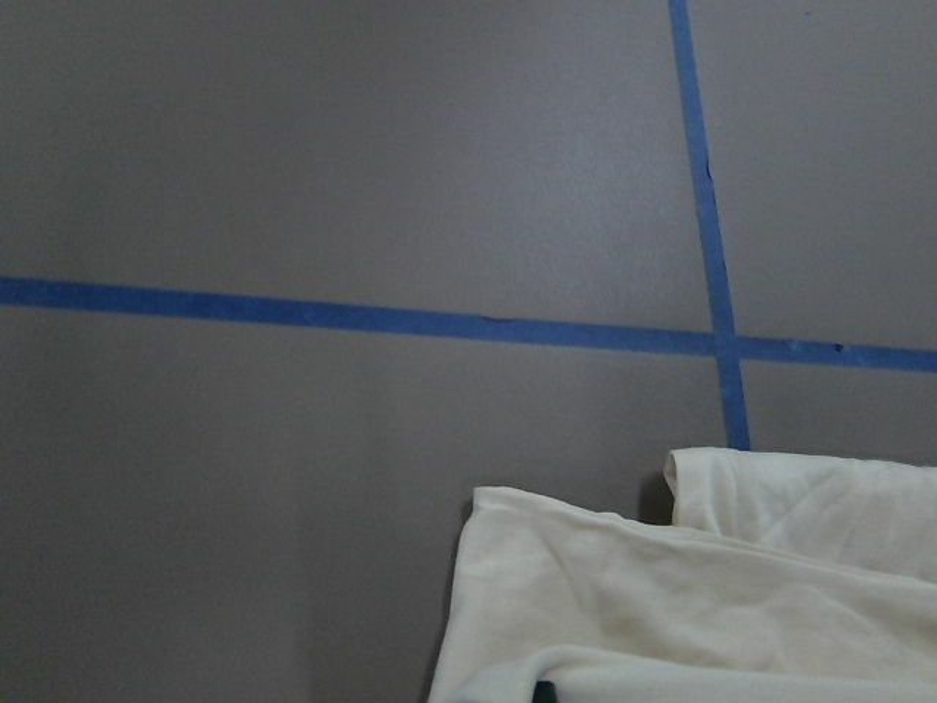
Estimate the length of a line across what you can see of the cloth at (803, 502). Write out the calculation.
Real size: about 3.7 cm
Endpoints: (796, 552), (811, 456)
Size in the image = sqrt((811 - 796)^2 + (552 - 456)^2) = 97 px
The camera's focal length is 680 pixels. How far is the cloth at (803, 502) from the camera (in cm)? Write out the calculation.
Distance = focal length * real size / size in the image = 680 * 3.7 / 97 = 25.9 cm
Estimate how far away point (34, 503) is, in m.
0.21
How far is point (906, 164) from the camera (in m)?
0.33
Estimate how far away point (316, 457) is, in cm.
23.4
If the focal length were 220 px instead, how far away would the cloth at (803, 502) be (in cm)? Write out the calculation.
Distance = focal length * real size / size in the image = 220 * 3.7 / 97 = 8.4 cm
